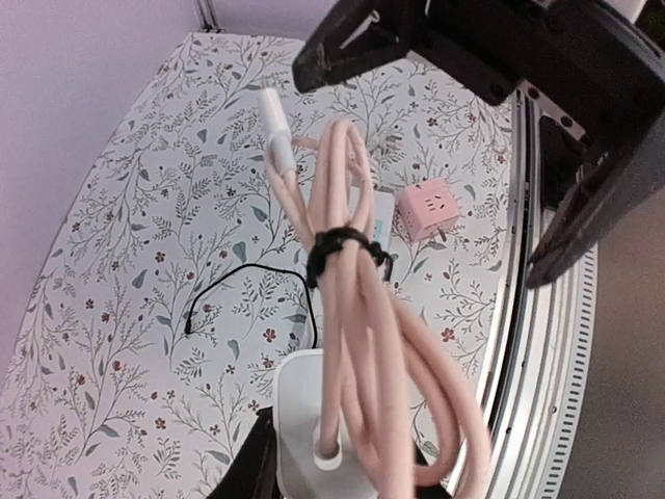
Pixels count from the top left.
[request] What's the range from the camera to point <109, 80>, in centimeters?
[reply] I'd say 50.9 centimetres.
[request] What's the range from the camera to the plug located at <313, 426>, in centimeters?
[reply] I'd say 8.2 centimetres.
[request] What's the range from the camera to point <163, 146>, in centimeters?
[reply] I'd say 54.8 centimetres.
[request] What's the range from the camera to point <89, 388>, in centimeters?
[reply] I'd say 40.8 centimetres.
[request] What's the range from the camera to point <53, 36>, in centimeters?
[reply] I'd say 35.6 centimetres.
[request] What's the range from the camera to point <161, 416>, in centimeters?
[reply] I'd say 39.7 centimetres.
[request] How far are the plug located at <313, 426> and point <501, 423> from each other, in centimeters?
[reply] Best guess: 42.1 centimetres.
